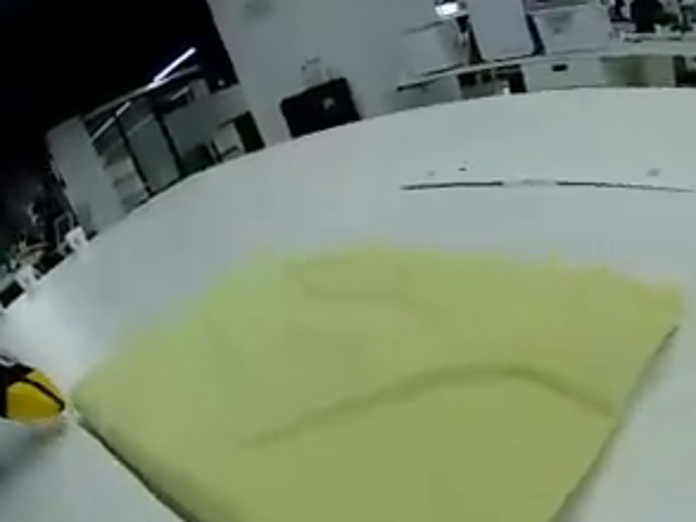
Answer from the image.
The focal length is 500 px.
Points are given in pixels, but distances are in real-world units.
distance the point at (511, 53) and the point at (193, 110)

4.1 metres

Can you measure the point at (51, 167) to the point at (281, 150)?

5.3 metres

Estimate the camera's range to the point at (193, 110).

5.4 metres

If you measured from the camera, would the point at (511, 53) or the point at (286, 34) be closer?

the point at (511, 53)

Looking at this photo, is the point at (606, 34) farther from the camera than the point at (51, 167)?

no

